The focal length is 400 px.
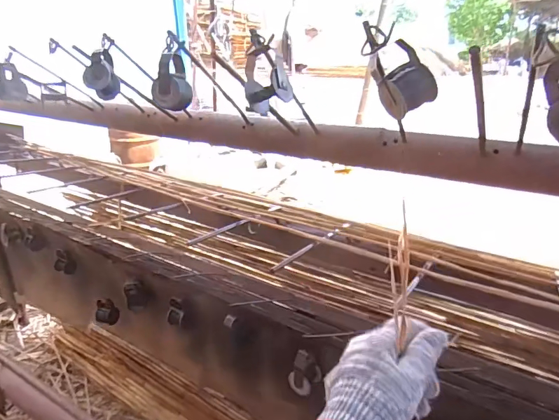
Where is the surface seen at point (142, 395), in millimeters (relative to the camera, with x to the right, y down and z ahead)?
(-477, 643, 1402)

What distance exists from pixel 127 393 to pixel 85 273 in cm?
53.4

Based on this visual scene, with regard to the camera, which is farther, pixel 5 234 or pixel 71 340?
pixel 71 340

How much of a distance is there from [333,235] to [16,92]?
2.361 feet

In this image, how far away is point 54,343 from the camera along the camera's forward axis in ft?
5.284

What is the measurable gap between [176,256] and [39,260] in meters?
0.672

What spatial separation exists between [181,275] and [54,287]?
771 mm

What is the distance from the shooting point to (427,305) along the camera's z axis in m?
0.887

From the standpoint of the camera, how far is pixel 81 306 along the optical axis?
128.1 cm

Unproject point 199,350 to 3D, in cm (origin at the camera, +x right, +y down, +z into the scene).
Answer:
(-19.2, 33.9, 97.4)

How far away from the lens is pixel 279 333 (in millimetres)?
794

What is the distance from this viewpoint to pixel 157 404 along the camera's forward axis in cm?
136.0

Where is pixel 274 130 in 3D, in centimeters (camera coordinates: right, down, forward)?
(-0.9, -15.3, 77.5)

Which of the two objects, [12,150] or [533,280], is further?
[12,150]

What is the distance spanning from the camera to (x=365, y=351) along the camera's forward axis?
360 mm

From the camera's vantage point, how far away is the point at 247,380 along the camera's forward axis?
0.948 metres

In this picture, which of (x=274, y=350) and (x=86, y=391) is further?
(x=86, y=391)

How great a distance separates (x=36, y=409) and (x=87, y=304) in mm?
310

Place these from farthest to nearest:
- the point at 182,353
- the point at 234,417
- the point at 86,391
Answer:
1. the point at 86,391
2. the point at 234,417
3. the point at 182,353

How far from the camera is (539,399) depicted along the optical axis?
0.555 metres

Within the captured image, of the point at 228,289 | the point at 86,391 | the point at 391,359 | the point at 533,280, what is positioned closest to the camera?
the point at 391,359

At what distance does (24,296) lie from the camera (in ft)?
4.843

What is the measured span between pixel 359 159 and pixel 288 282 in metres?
0.444
